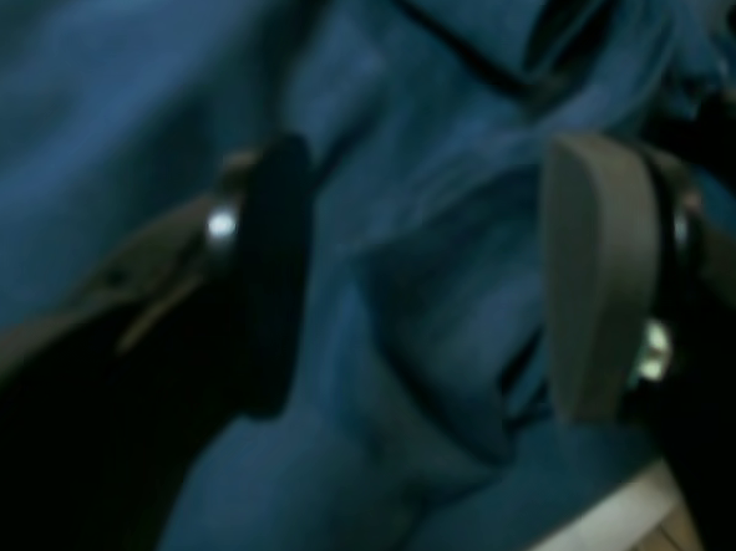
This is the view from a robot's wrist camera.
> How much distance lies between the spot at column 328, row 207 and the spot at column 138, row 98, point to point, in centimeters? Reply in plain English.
About 5.2 cm, straight-line.
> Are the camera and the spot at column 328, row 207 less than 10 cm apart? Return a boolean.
false
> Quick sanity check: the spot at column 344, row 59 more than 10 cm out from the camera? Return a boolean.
true
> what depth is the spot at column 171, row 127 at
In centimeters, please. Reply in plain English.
It's about 16.7 cm away.
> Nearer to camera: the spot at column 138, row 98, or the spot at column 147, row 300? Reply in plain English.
The spot at column 147, row 300 is the nearer one.
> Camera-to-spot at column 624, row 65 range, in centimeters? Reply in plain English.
19.1 cm from the camera.
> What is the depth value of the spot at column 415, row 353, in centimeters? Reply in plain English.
About 17.8 cm from the camera.
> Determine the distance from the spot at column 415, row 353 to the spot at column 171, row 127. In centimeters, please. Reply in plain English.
8.3 cm
